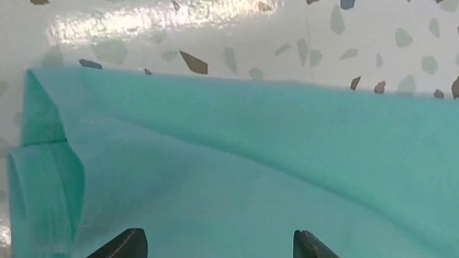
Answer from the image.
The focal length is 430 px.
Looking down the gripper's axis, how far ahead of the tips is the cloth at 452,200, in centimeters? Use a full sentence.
Looking down the gripper's axis, the fingertips are behind the cloth at 452,200 by 11.8 centimeters.
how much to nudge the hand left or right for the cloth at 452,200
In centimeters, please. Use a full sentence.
The lateral shift required before the jaws line up with the cloth at 452,200 is 17.1 centimeters right.
